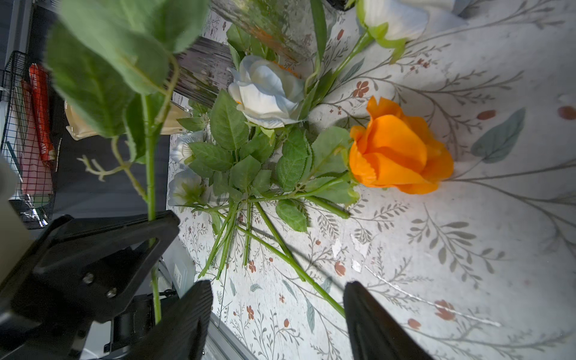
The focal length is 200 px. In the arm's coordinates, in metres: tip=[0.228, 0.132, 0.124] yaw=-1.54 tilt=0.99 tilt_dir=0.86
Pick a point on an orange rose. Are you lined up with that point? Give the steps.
Orange rose: pixel (398, 153)
Spot straight below the gripper: (382, 253)
Gap right in the image: about 0.033 m
Gap up in the image: about 0.067 m
Image right, in the arm's axes = (cos(yaw), sin(yaw)) = (cos(-1.54), sin(-1.54)) = (0.031, -1.000)
Image up, in the arm's axes = (-sin(yaw), cos(yaw)) = (1.000, 0.031)
Move = gap right * image right + gap up * image up = 0.033 * (0.031, -1.000) + 0.067 * (1.000, 0.031) = (0.068, -0.031) m
New position = tip + move = (0.228, 0.132) + (0.068, -0.031) = (0.296, 0.101) m
Distance to move = sqrt(0.068^2 + (-0.031)^2) = 0.075 m
Lined up (within 0.02 m)? 0.075 >= 0.02, so no
